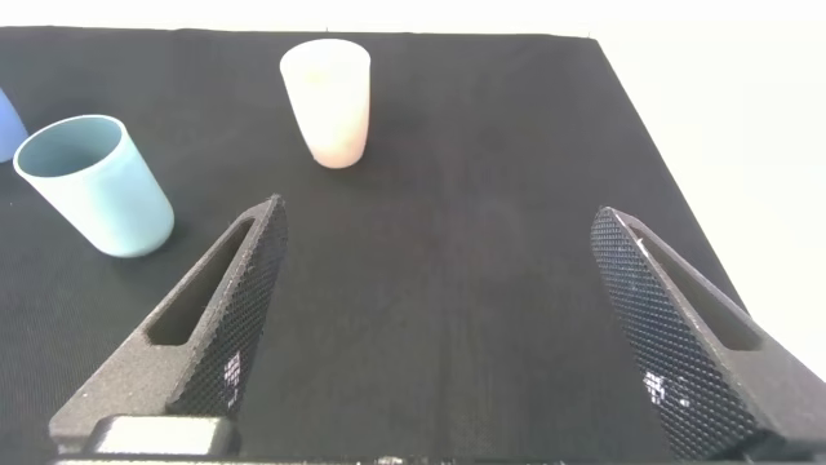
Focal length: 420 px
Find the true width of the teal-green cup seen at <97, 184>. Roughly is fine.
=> About 7 cm.
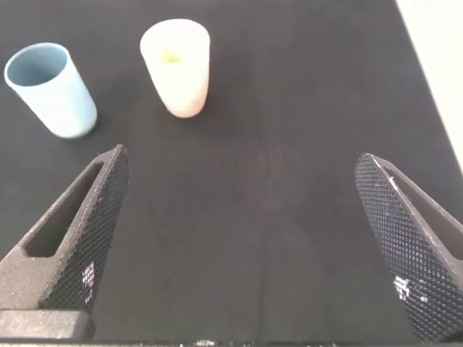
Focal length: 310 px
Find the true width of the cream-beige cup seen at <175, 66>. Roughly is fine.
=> About 7 cm.
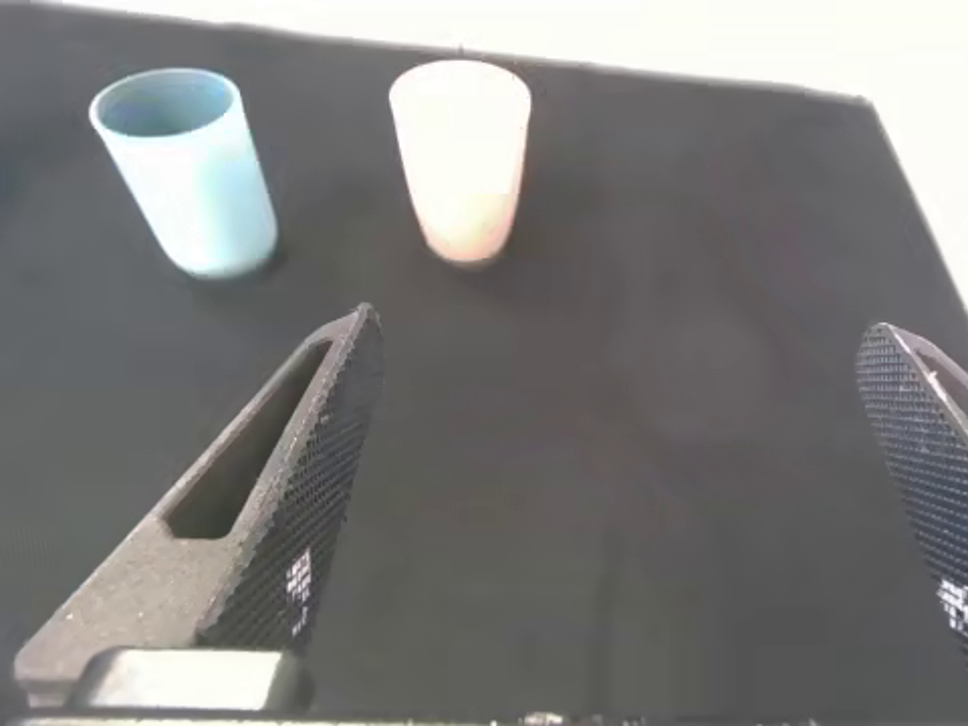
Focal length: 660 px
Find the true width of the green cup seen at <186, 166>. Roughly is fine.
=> About 7 cm.
